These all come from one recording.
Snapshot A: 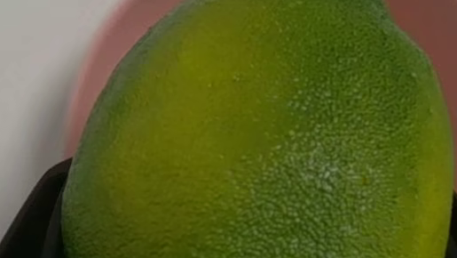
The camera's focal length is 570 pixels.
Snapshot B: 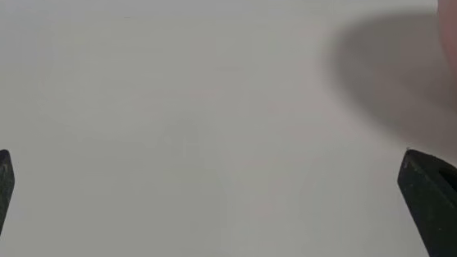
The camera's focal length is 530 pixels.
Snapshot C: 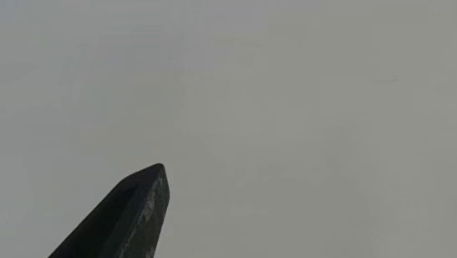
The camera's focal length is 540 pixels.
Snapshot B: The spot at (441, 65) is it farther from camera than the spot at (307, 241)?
yep
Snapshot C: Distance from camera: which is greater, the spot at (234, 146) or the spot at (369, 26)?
the spot at (369, 26)
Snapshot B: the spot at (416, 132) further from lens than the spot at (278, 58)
nope
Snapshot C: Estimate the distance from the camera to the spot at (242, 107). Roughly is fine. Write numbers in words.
two hundred ninety-eight millimetres
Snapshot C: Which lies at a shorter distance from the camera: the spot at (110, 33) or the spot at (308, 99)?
the spot at (308, 99)
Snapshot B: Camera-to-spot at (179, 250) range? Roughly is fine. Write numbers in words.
two hundred twelve millimetres
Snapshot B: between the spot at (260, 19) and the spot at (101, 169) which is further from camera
the spot at (260, 19)
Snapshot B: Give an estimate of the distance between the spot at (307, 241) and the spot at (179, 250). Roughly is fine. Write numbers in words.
fifty-three millimetres
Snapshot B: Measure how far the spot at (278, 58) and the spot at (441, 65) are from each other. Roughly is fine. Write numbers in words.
ninety-four millimetres
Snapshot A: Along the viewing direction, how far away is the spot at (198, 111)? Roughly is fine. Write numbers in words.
eighty-eight millimetres
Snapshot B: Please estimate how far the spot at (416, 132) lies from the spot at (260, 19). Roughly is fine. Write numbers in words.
one hundred thirty-one millimetres
